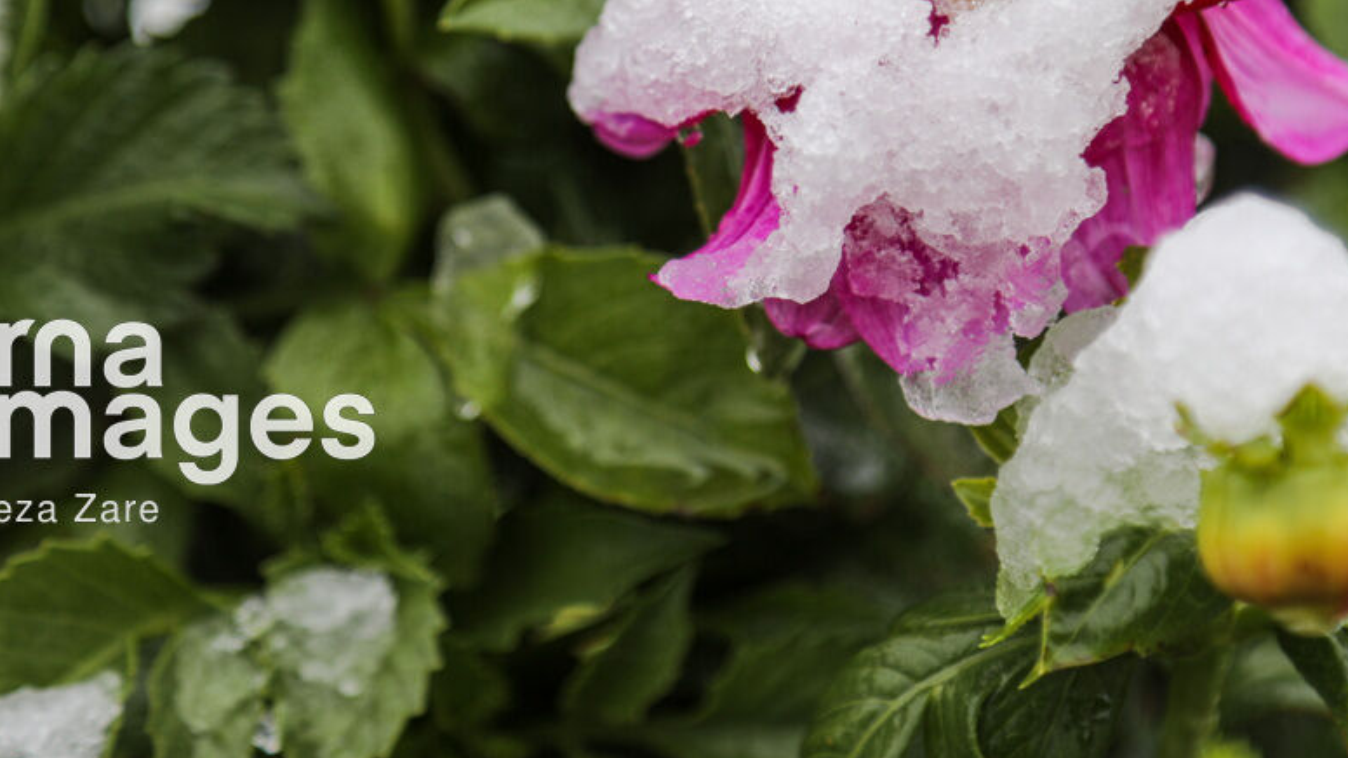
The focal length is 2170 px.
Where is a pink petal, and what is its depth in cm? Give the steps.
Position in the image: (1141, 166)
Edges: (1091, 308), (1180, 19)
Apparent span = sqrt((1180 - 1091)^2 + (308 - 19)^2) = 302 px
Real span ≈ 2.9 cm
Distance from the camera = focal length * real span / apparent span = 2170 * 2.9 / 302 = 20.8 cm
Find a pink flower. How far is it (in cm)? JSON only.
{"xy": [1124, 152], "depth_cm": 20.6}
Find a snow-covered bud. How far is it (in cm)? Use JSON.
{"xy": [1307, 524], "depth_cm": 17.2}
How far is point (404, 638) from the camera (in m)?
0.233
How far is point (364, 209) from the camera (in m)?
0.255
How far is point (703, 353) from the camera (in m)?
0.240
